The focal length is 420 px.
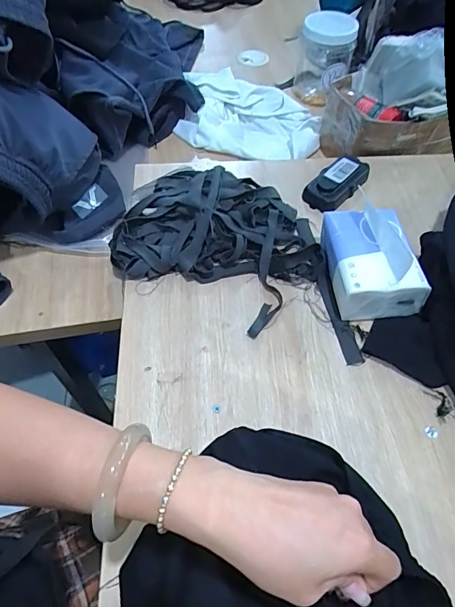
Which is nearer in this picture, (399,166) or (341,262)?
(341,262)

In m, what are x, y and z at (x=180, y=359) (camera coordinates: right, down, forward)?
(-0.048, 0.058, 0.432)

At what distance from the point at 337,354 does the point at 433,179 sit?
0.341 meters

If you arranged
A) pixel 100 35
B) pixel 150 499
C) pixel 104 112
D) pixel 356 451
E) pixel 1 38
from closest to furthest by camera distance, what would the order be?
1. pixel 150 499
2. pixel 356 451
3. pixel 1 38
4. pixel 104 112
5. pixel 100 35

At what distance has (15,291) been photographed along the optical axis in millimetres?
525

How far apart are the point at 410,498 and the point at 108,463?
26.9cm

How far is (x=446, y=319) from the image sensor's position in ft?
1.414

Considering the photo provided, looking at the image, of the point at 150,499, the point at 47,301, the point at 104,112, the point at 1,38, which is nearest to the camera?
the point at 150,499

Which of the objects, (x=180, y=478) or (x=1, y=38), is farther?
(x=1, y=38)

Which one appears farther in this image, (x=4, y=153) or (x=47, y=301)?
(x=47, y=301)

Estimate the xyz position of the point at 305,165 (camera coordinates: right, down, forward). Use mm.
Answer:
(111, -197, 593)

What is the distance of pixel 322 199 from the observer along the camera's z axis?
547 millimetres

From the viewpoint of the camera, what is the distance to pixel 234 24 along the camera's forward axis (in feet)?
3.136

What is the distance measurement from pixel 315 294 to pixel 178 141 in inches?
15.09

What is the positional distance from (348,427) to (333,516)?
15.5 cm

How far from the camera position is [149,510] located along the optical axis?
9.25 inches

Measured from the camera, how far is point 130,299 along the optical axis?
19.00 inches

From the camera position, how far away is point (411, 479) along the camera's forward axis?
0.375 m

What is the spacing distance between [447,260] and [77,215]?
0.468 metres

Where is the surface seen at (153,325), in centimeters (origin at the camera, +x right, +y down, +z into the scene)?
(-8.0, 2.4, 45.2)

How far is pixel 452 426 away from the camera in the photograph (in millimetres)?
399

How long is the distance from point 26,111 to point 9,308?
0.231 metres

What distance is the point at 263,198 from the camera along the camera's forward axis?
0.504 meters
